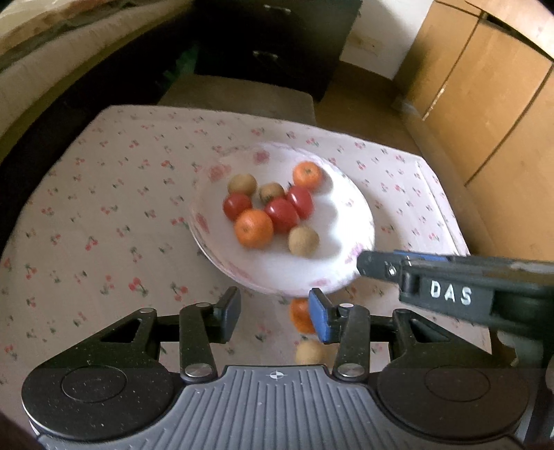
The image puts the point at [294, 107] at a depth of 43.8 centimetres.
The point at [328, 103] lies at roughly 102.6 centimetres from the camera.
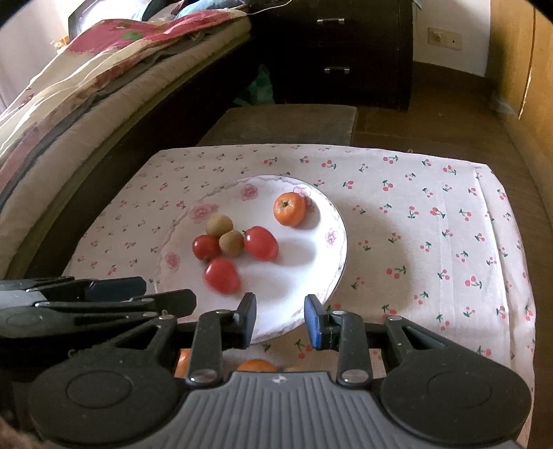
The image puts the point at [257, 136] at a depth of 41.7 centimetres.
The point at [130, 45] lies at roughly 36.8 centimetres from the camera.
